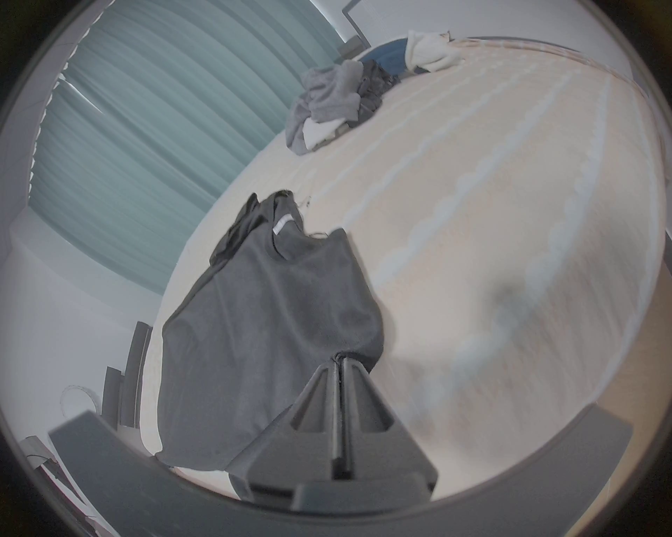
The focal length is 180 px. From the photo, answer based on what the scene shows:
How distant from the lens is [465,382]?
6.8cm

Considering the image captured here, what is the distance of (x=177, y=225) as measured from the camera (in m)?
1.390

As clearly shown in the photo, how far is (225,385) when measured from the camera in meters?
0.154

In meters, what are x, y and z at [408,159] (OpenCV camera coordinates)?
(0.075, -0.112, 0.161)

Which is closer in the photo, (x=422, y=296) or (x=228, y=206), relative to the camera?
(x=422, y=296)

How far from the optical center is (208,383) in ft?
0.566

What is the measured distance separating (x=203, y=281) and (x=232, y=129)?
1.400 meters

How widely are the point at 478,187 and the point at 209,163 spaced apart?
174.8cm

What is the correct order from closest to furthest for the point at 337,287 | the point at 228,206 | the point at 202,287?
the point at 337,287
the point at 202,287
the point at 228,206

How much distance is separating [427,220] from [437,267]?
0.039m

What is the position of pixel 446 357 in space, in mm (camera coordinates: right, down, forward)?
(58, 46, 80)

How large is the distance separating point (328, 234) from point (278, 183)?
261mm

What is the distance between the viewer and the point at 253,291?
0.206 metres

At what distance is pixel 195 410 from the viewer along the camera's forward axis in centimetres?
16.2

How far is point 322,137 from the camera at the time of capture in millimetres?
296

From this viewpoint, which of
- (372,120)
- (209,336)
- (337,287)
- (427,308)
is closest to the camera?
(427,308)

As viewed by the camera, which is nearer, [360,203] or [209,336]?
[360,203]

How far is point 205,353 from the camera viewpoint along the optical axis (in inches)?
8.26

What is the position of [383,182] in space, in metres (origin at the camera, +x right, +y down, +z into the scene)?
(0.048, -0.086, 0.167)

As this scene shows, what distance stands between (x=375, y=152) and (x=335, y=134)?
0.502ft

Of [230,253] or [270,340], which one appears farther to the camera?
[230,253]

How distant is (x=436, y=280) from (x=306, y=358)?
0.324ft

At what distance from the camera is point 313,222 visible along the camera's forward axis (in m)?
0.204
